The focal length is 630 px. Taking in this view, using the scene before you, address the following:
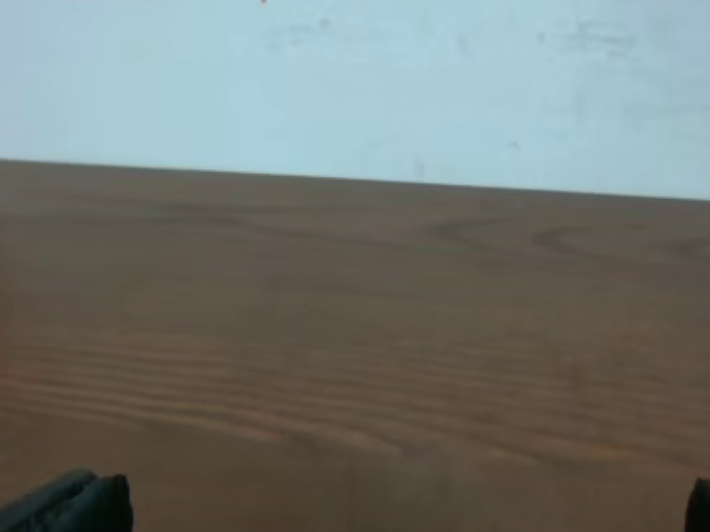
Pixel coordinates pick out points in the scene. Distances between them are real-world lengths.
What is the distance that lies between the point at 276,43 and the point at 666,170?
0.379 m

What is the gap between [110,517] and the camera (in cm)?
10.1

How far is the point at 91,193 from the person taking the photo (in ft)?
1.998

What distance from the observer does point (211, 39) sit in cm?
58.8

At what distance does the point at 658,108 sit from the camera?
1.777ft

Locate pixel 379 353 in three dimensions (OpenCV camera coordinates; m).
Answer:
(0.016, 0.054, 0.388)

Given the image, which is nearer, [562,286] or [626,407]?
[626,407]

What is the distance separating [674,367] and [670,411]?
0.042 m

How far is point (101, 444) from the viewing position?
13.07 inches

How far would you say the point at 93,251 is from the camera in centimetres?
51.2

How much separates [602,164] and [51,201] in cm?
51.1

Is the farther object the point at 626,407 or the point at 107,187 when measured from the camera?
the point at 107,187

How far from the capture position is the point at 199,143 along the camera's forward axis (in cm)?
64.1

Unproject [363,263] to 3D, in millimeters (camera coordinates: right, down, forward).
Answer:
(8, -2, 486)

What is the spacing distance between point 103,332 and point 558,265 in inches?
12.89

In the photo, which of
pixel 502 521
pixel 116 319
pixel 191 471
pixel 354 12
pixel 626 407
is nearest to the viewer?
pixel 502 521

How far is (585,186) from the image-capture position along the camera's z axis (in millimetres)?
589

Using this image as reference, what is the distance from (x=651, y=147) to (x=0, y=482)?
21.68 inches

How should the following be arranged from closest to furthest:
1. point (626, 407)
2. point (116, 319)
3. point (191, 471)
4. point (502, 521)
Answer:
point (502, 521) < point (191, 471) < point (626, 407) < point (116, 319)

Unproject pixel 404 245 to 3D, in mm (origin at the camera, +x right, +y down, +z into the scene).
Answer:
(41, -16, 506)

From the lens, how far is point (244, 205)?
582mm

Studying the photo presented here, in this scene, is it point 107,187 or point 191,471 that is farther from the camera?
point 107,187

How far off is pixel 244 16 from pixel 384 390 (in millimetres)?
379
